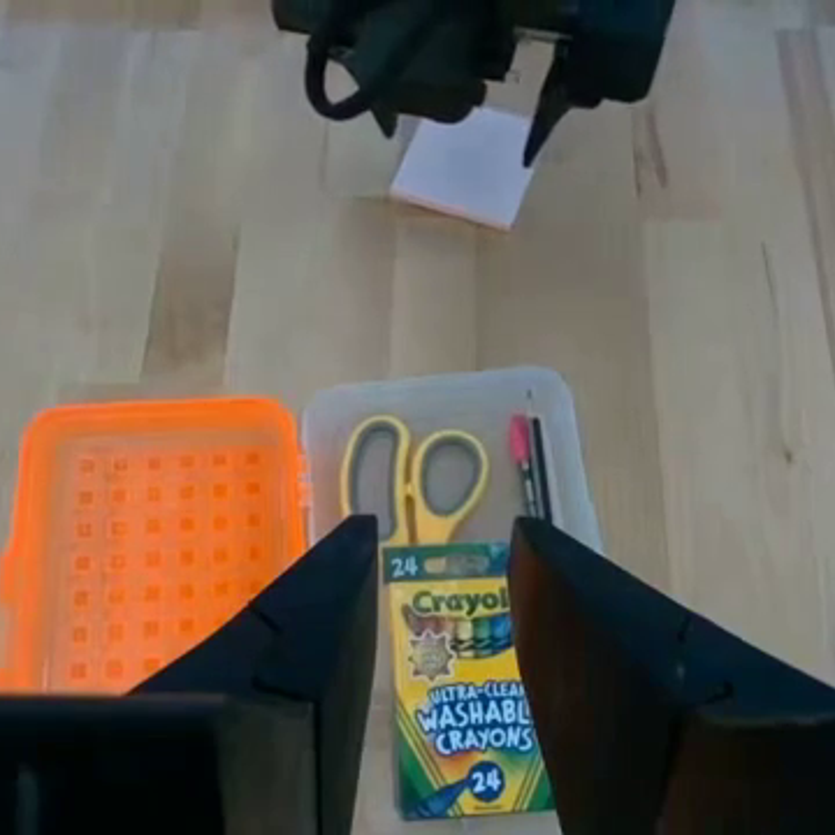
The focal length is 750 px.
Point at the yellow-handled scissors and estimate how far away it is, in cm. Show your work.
Location: (434, 520)
Endpoints: (399, 543), (421, 443)
Apparent size = sqrt((421 - 399)^2 + (543 - 443)^2) = 102 px
Real size ≈ 5.2 cm
Depth = focal length * real size / apparent size = 750 * 5.2 / 102 = 38.2 cm
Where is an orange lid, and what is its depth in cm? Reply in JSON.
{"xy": [156, 525], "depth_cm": 38.0}
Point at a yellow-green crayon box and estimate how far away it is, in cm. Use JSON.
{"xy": [472, 773], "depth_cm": 30.8}
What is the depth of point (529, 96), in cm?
46.7
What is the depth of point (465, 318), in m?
0.419
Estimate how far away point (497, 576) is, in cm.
33.7
